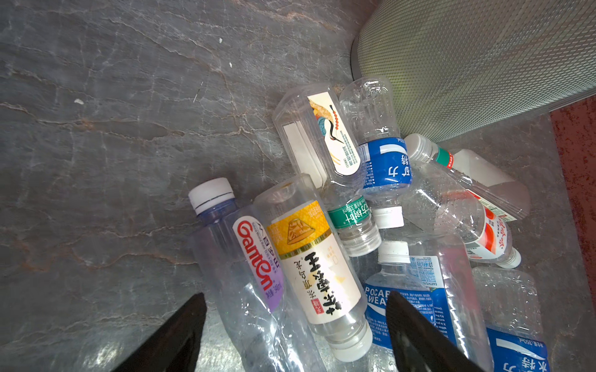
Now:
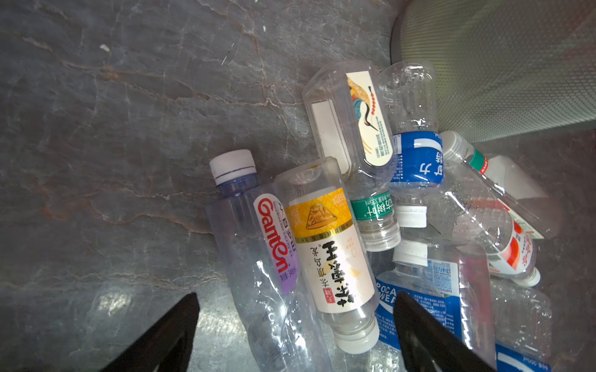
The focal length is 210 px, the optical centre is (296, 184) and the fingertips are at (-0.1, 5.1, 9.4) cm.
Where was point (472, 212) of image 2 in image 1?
[444, 205]
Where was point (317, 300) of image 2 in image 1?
[307, 312]
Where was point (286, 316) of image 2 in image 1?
[276, 333]
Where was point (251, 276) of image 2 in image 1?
[238, 298]
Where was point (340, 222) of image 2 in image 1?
[318, 233]
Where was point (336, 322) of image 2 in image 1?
[328, 332]
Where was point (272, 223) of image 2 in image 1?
[253, 243]
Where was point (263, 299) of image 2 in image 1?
[252, 320]
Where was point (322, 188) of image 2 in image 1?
[302, 203]
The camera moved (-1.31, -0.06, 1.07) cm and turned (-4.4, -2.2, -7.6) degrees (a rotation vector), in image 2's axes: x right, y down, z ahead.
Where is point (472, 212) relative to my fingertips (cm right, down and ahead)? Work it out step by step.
In image 1: (444, 205)
Lens distortion: small
With the camera's turn undone = (444, 205) rotated by (4.4, 2.2, 7.6) degrees = (452, 209)
Parallax in x = 452 − 472 = -20 px
Pixels from centre = 452 − 296 = 156 px
Depth = (focal length × move right − pixels from centre × move ahead) / parallax = (210 × (-1.31) − 156 × 1.07) / (-20) = (-275.1 − 166.92) / (-20) = -442.02 / (-20) = 22.1 cm
Right of the camera ≈ 18.7 cm
Down from the camera ≈ 2.7 cm
Offset = (right, down, depth) − fingertips = (18.7, 2.7, 22.1) − (-0.1, 5.1, 9.4) = (18.8, -2.4, 12.7) cm
Between the fingers? no
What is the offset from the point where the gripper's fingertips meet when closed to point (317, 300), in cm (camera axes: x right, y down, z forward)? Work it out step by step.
In image 1: (307, 312)
Lens distortion: small, but non-square pixels can throw off triangulation
Estimated depth ≈ 16.9 cm
Right of the camera ≈ 1.7 cm
Down from the camera ≈ 8.7 cm
Offset = (right, down, depth) − fingertips = (1.7, 8.7, 16.9) − (-0.1, 5.1, 9.4) = (1.8, 3.6, 7.5) cm
Between the fingers? no
